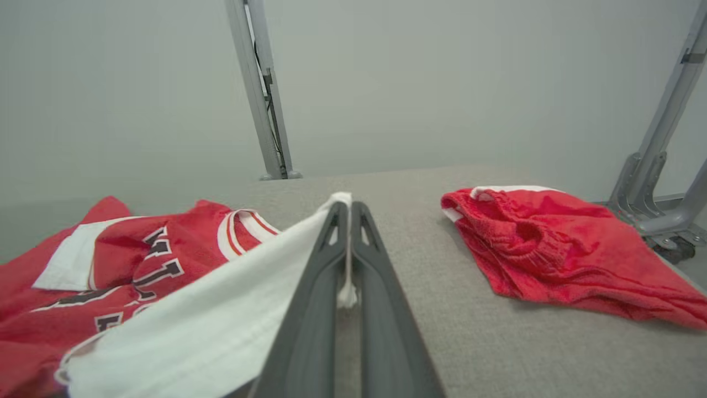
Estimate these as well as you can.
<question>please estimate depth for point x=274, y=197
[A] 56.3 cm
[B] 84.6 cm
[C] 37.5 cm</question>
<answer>C</answer>
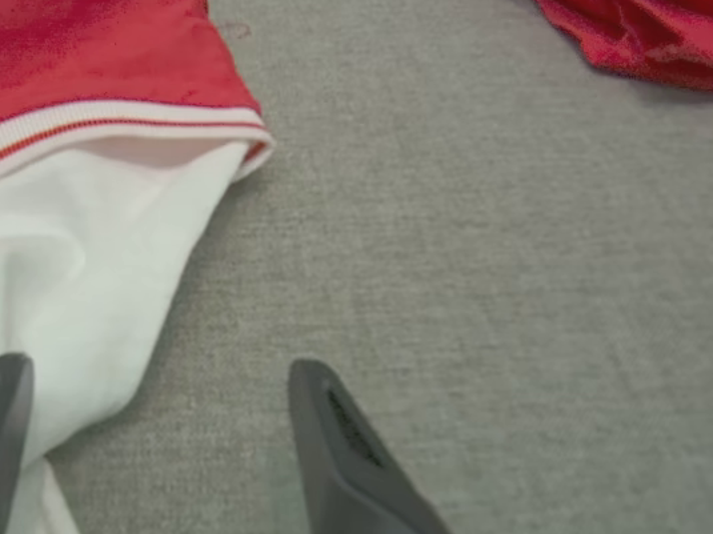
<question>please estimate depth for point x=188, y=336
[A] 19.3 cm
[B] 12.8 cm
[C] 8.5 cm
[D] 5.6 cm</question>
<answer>B</answer>
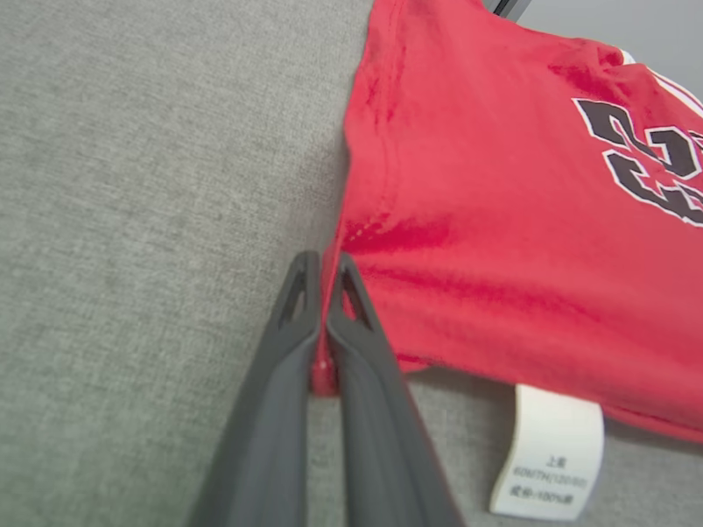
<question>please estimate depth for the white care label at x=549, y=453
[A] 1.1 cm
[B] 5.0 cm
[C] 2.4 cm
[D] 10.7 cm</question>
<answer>D</answer>
